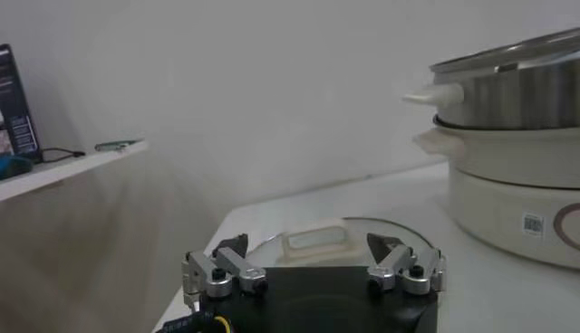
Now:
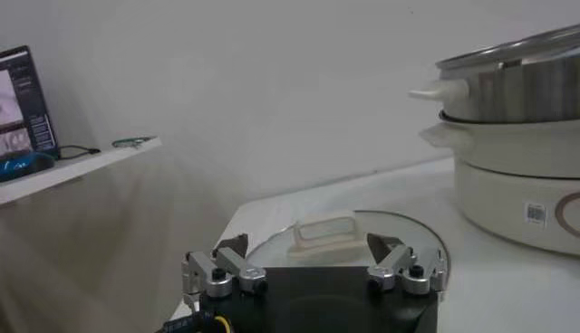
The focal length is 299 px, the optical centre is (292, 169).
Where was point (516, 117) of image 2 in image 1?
[512, 123]
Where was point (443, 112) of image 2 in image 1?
[437, 117]
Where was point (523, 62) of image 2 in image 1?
[519, 67]
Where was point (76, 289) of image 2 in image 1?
[61, 295]
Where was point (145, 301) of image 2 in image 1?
[132, 308]
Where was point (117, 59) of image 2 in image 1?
[103, 59]
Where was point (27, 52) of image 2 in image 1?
[8, 51]
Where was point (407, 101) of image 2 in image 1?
[401, 105]
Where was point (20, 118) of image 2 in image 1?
[1, 119]
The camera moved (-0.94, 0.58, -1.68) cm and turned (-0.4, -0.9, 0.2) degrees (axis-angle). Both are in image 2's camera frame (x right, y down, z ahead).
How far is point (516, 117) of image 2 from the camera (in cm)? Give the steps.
In image 1: (512, 123)
Lens distortion: small
With the camera's turn undone = (512, 123) rotated by (0.4, 0.9, -0.2) degrees = (519, 120)
Shift in x = 519 - 516 = 3 px, too small to triangulate
Estimated depth ≈ 29.5 cm
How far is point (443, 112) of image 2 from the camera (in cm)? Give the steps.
In image 1: (437, 117)
Lens distortion: small
With the camera's turn undone = (437, 117) rotated by (0.4, 0.9, -0.2) degrees = (443, 114)
Shift in y = 114 - 112 = 2 px, too small to triangulate
Estimated depth ≈ 42.0 cm
